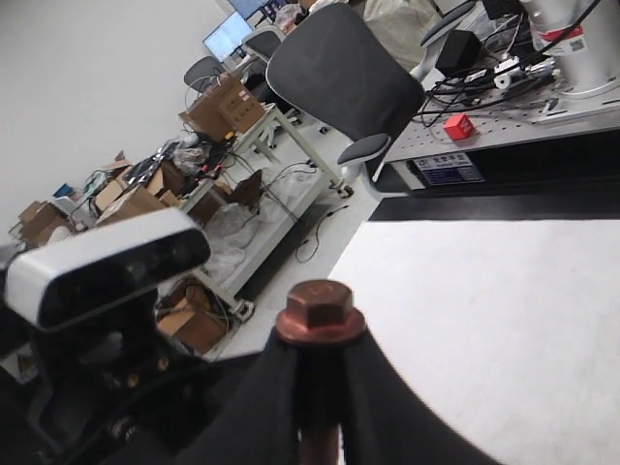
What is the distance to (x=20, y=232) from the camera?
3.182 meters

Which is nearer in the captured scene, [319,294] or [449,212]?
[319,294]

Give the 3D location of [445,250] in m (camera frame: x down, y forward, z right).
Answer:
(0.058, 0.716, 0.200)

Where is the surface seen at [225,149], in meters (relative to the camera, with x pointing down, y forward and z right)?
(-0.330, 2.508, -0.458)

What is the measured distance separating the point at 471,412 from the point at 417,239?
318mm

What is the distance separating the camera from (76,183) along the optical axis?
3410mm

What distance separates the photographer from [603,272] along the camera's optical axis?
0.520m

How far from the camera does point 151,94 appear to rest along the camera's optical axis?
11.796 ft

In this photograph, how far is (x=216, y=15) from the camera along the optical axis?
148.90 inches

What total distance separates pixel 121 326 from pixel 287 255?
2480mm

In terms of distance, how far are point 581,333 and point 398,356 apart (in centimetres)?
22.4

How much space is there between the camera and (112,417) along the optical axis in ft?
0.724

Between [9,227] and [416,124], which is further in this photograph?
[9,227]

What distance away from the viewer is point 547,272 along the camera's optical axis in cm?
56.8

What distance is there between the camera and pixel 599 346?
0.467 meters

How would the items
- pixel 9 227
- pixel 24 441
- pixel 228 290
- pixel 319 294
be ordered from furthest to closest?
pixel 9 227, pixel 228 290, pixel 24 441, pixel 319 294

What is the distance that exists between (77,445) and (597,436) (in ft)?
1.360

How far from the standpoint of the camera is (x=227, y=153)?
2.507m

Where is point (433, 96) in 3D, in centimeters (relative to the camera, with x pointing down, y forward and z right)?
(-23.6, 97.4, 24.8)

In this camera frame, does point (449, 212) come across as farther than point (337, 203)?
No

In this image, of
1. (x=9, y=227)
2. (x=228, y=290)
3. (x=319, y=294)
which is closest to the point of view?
(x=319, y=294)

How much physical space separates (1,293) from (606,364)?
490mm

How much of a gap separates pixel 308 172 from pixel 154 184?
90.5 cm
